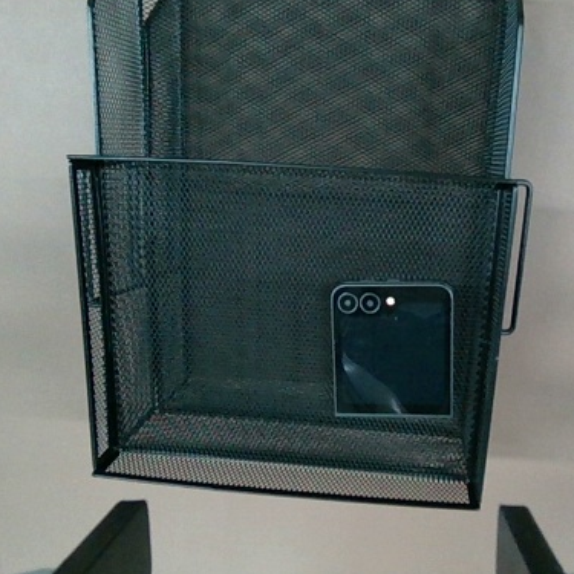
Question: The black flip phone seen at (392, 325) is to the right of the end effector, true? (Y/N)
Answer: Y

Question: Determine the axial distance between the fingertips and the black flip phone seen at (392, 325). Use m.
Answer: ~0.188 meters

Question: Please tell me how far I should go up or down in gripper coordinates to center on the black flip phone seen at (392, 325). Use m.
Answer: up by 0.026 meters

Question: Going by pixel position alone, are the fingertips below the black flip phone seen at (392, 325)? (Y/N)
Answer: Y

